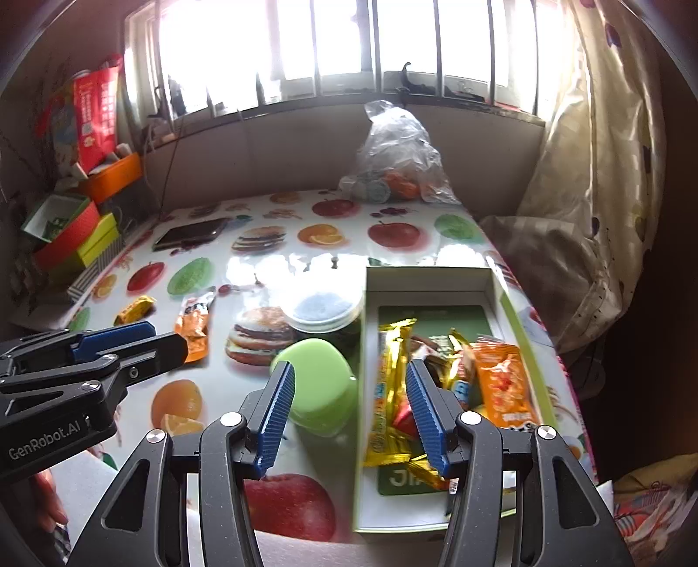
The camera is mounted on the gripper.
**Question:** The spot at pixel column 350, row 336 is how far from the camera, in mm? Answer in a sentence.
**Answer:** The distance between the lens and the spot at pixel column 350, row 336 is 224 mm.

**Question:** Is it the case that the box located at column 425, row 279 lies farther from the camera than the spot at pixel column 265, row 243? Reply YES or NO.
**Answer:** NO

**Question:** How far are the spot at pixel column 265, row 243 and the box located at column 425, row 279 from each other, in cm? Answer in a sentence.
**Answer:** The real-world distance between the spot at pixel column 265, row 243 and the box located at column 425, row 279 is approximately 25.9 cm.

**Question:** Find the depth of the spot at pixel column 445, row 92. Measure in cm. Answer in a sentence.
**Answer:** From the viewpoint of this photo, the spot at pixel column 445, row 92 is 47.0 cm away.

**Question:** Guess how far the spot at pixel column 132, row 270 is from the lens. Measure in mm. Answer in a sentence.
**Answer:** Measured from the camera, the spot at pixel column 132, row 270 is 397 mm away.

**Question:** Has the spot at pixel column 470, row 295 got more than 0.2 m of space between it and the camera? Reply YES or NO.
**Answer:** YES

